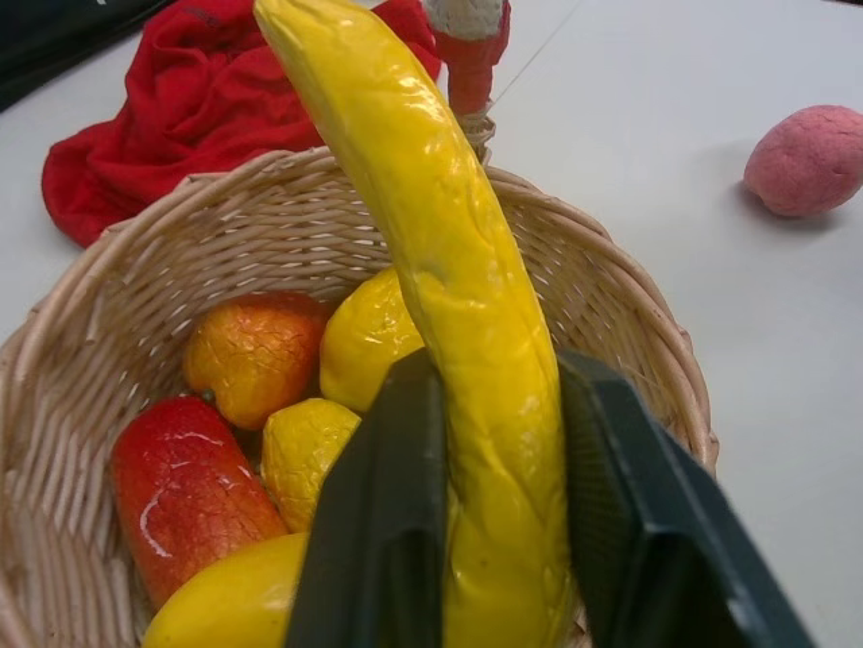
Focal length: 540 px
true width of the orange-yellow mango at <258, 354> - 5.3cm.
the orange-yellow mango at <258, 354> vs the pinkish-red peach at <809, 161> closest - The orange-yellow mango.
